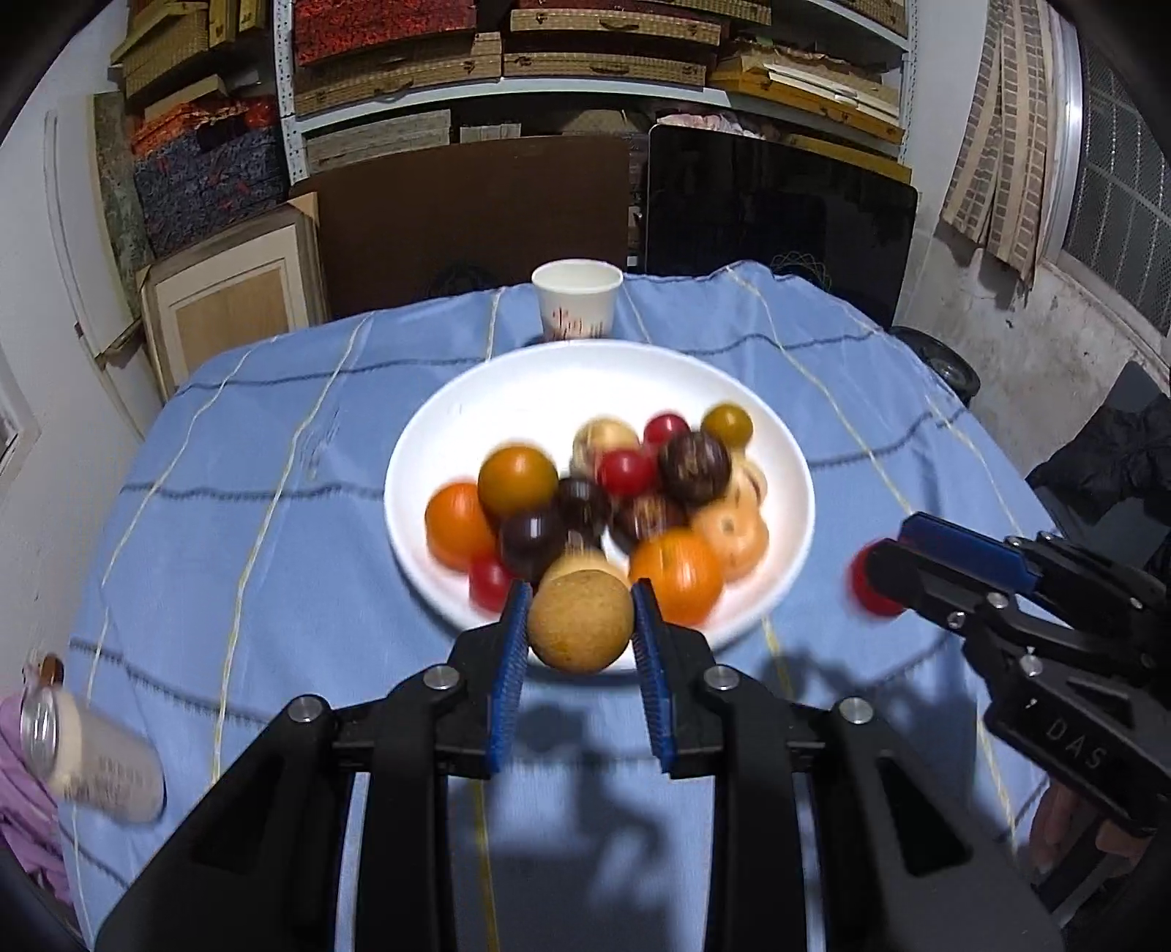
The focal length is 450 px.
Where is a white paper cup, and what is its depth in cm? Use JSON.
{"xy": [563, 299], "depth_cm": 32.0}
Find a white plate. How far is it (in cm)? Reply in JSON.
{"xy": [534, 395], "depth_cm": 33.3}
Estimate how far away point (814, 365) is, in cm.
39.8
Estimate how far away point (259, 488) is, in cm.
28.2
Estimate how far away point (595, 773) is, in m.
0.172
